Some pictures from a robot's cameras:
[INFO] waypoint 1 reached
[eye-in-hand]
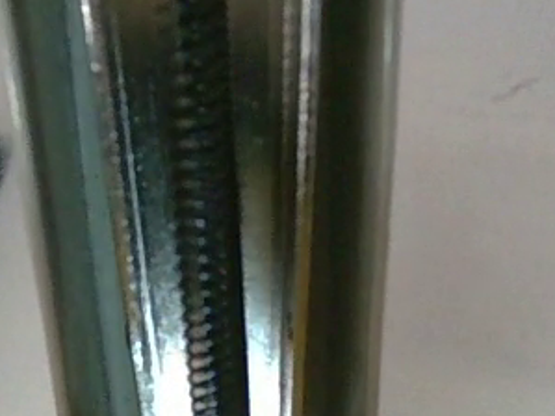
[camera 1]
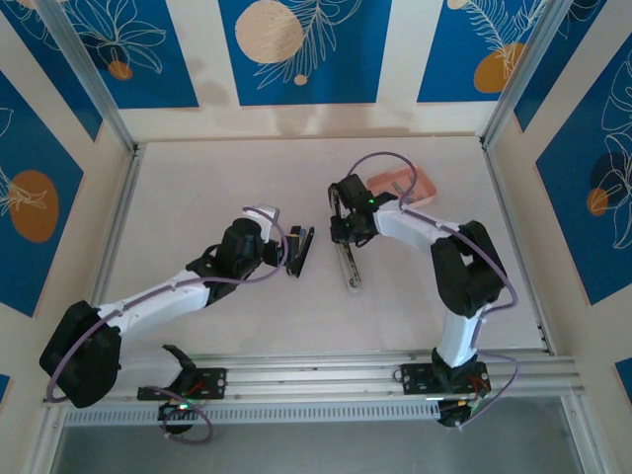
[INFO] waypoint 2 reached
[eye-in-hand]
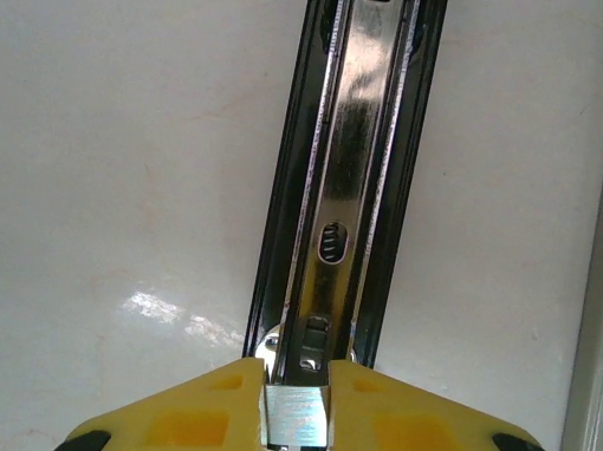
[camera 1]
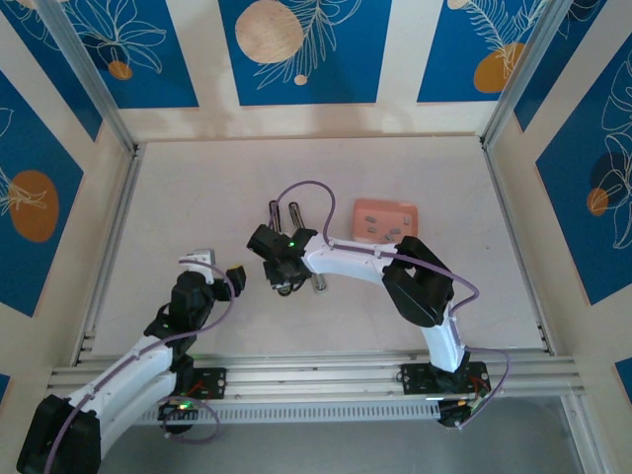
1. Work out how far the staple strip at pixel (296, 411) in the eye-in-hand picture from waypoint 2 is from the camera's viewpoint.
~0.096 metres
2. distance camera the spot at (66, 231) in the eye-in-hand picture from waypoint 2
~0.137 metres
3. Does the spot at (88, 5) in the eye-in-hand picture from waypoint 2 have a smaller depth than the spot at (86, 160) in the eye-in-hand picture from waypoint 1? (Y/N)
N
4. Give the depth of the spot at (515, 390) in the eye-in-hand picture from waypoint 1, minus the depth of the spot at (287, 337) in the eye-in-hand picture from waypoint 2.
0.033 metres
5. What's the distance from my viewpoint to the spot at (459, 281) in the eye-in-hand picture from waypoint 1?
~0.135 metres
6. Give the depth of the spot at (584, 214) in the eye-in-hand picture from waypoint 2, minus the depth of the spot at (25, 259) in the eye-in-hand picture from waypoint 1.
-0.028 metres
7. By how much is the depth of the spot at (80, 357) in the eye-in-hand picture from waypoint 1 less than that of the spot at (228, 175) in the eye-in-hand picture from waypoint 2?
0.079 metres
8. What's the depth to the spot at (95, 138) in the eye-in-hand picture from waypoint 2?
~0.131 metres
